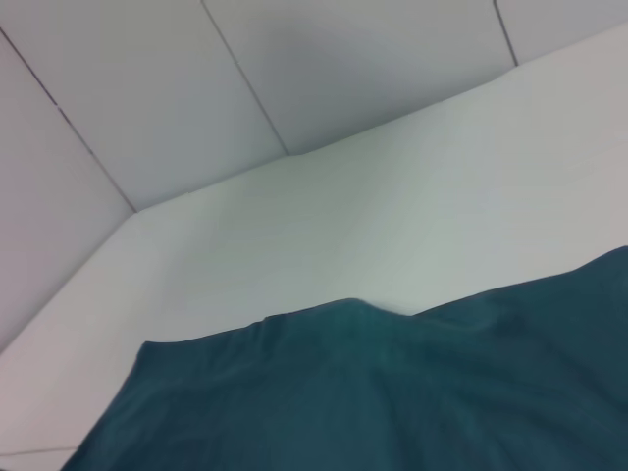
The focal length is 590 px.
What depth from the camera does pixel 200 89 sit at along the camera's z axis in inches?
39.41

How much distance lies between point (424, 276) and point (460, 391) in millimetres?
154

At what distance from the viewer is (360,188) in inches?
30.51

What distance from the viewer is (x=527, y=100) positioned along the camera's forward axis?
29.55 inches

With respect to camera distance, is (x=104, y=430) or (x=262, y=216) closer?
(x=104, y=430)

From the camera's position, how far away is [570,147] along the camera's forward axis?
604mm

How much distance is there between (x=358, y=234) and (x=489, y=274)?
0.203m

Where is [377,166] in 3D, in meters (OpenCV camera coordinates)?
(0.078, -0.099, 0.808)

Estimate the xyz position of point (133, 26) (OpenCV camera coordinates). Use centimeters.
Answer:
(-29.9, -34.3, 96.7)

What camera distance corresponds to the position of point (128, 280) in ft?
3.018

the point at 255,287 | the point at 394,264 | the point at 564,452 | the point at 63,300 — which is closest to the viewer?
the point at 564,452

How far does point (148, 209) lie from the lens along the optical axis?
46.84 inches

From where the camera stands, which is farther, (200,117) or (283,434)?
(200,117)

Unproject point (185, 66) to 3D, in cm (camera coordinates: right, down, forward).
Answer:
(-22.0, -28.3, 98.3)

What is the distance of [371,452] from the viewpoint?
0.396 m

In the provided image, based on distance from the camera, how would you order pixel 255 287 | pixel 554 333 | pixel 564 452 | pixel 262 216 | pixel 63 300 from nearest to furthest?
1. pixel 564 452
2. pixel 554 333
3. pixel 255 287
4. pixel 262 216
5. pixel 63 300

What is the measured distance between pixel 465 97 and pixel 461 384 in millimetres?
554

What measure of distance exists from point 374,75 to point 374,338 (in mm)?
526

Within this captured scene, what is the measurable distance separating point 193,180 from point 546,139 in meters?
0.677

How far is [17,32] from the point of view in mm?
1038

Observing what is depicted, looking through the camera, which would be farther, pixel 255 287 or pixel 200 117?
pixel 200 117

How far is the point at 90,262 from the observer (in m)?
1.093

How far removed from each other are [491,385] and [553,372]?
0.040 metres
